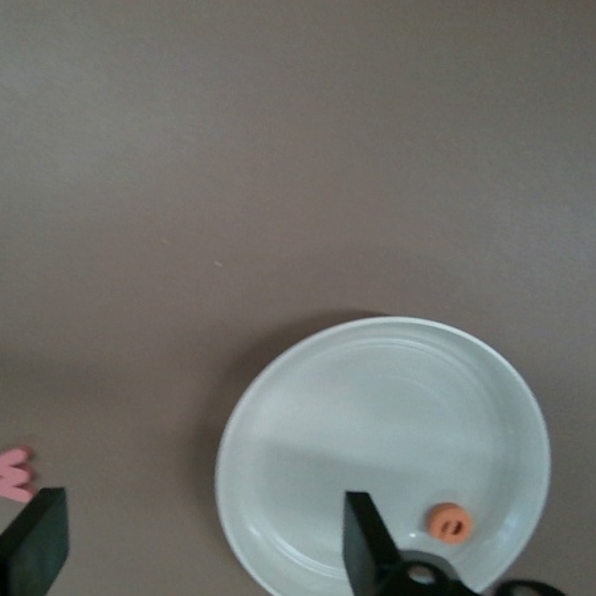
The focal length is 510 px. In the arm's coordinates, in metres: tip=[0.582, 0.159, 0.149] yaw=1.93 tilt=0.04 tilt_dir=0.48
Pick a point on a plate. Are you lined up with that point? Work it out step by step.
Plate: pixel (400, 409)
Where the gripper would land: (221, 378)
Gap right in the image ≈ 0.110 m
Gap up in the image ≈ -0.021 m
Image right, in the arm's axes = (cos(yaw), sin(yaw)) = (cos(1.93), sin(1.93)) = (-0.352, 0.936)
Image up, in the arm's axes = (-sin(yaw), cos(yaw)) = (-0.936, -0.352)
Move = gap right * image right + gap up * image up = 0.110 * (-0.352, 0.936) + (-0.021) * (-0.936, -0.352) = (-0.019, 0.110) m
Goal = tip + move = (0.582, 0.159) + (-0.019, 0.110) = (0.563, 0.269) m
Length of the move = sqrt((-0.019)^2 + 0.110^2) = 0.112 m
Lined up (within 0.02 m)? 0.112 >= 0.02, so no
